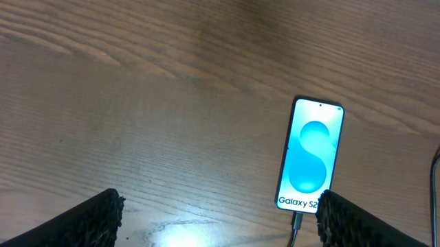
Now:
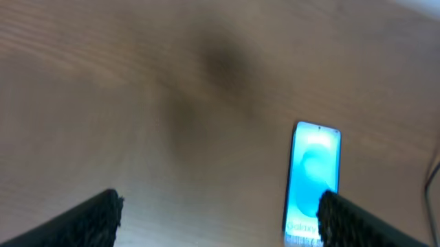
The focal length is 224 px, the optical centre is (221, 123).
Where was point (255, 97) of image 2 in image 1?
[252, 73]
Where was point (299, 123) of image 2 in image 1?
[299, 100]
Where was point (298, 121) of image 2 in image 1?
[298, 97]
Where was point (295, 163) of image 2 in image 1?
[291, 141]
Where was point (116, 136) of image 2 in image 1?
[115, 118]
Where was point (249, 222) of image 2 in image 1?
[242, 195]
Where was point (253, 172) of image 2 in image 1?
[248, 150]
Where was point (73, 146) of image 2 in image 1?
[77, 128]
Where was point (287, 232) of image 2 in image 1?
[278, 205]
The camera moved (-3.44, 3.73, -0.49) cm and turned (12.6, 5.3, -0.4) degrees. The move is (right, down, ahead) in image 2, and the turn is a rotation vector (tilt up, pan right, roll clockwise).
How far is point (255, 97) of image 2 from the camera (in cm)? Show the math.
Same point in image 1: (252, 73)
Lens distortion: small
Without the rotation = (252, 73) rotated by (-12.6, -5.3, 0.4) degrees = (231, 123)
Disparity in y = 123 - 97 = 26 px
Pixels from centre = 123 - 123 = 0 px
Depth = (focal length * move down - pixels from centre * move ahead) / disparity = (224 * 3.73 - 0 * (-0.49)) / 26 = (835.52 - 0) / 26 = 835.52 / 26 = 32.1 cm
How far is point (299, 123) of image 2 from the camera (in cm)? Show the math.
Same point in image 1: (299, 100)
Lens distortion: small
Without the rotation = (299, 100) rotated by (-12.6, -5.3, 0.4) degrees = (276, 150)
Disparity in y = 150 - 123 = 27 px
Pixels from centre = 150 - 123 = 27 px
Depth = (focal length * move down - pixels from centre * move ahead) / disparity = (224 * 3.73 - 27 * (-0.49)) / 27 = (835.52 - (-13.23)) / 27 = 848.75 / 27 = 31.4 cm
